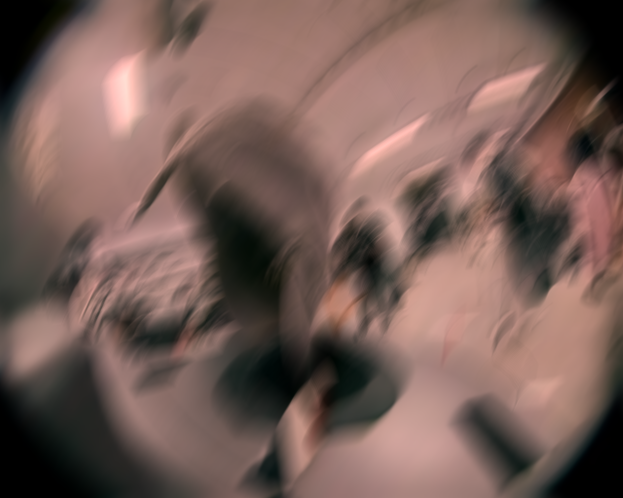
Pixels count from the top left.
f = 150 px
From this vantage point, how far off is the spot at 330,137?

It's 2.00 meters away.

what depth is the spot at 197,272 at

Approximately 1.45 meters.

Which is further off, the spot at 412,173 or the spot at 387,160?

the spot at 412,173

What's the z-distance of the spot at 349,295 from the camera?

Close to 3.40 meters.

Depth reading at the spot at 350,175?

3.28 meters from the camera.

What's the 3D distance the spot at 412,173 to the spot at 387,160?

That's roughly 1.43 meters.

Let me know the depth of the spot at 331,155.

That's 2.49 meters.

